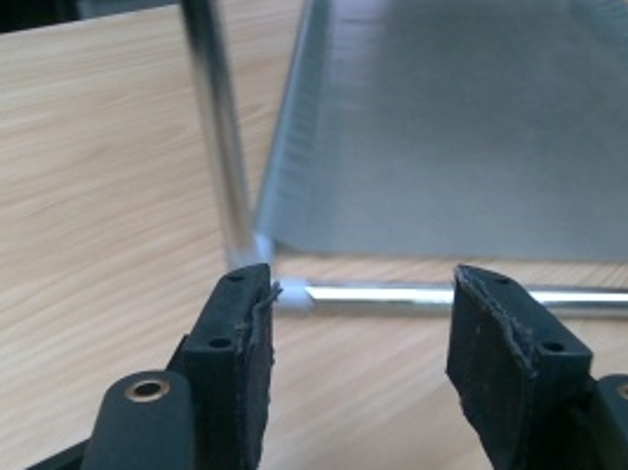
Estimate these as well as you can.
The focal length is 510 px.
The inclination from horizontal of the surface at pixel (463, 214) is 0 deg.
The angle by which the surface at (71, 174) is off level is 0 deg.
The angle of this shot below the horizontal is 38 deg.
